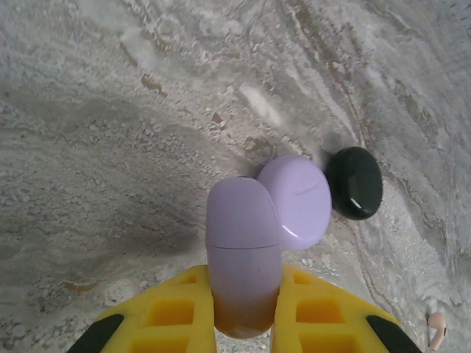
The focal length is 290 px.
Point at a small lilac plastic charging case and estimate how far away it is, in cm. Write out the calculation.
Pixel: (296, 185)
Edge pixels: (283, 156), (314, 243)
Apparent size = sqrt((314 - 283)**2 + (243 - 156)**2) = 92 px
Actual size ~ 4.8 cm
Depth = focal length * actual size / apparent size = 290 * 4.8 / 92 = 15.1 cm
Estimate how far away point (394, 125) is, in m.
0.273
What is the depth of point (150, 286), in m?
0.111
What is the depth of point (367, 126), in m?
0.238
